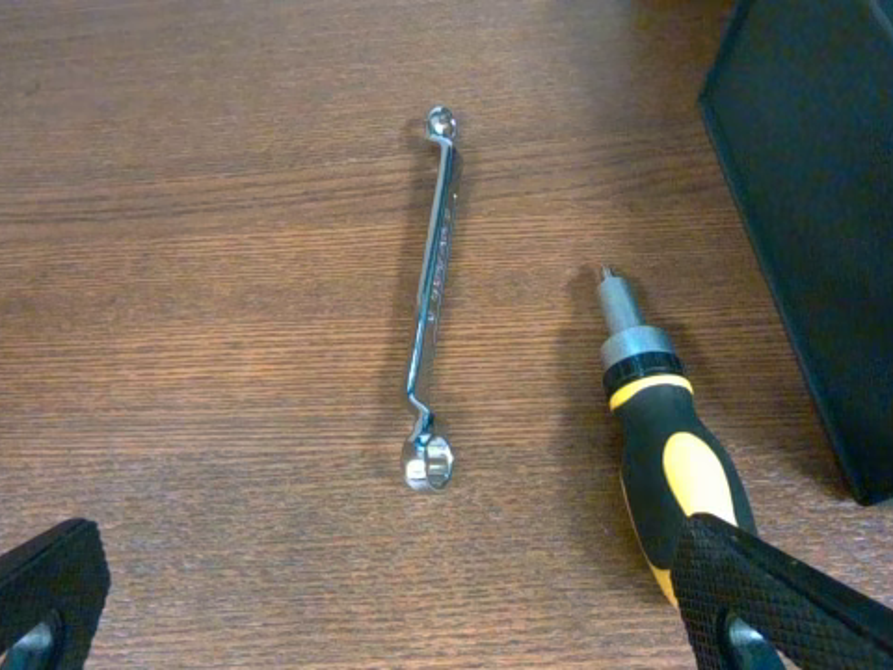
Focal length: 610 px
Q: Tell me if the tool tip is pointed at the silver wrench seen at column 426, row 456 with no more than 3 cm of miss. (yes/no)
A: no
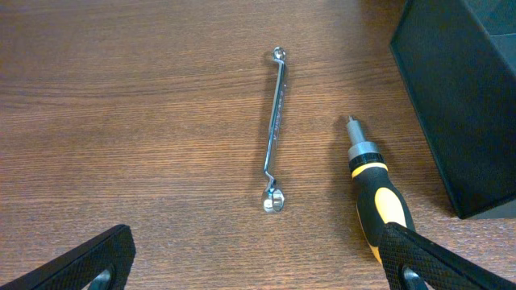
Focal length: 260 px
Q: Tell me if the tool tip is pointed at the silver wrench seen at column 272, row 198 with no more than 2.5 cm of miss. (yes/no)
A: no
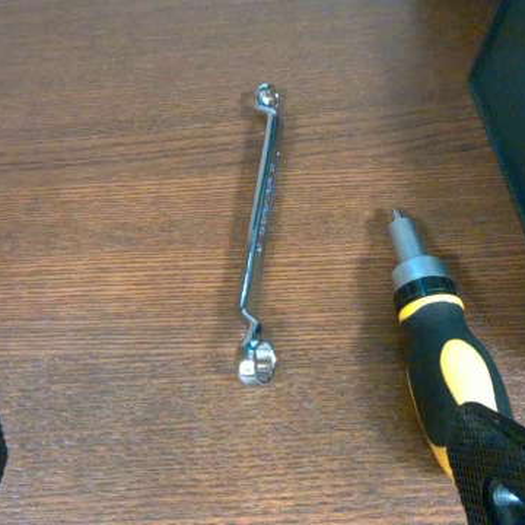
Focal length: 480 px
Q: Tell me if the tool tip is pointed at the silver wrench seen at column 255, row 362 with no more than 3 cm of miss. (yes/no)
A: no
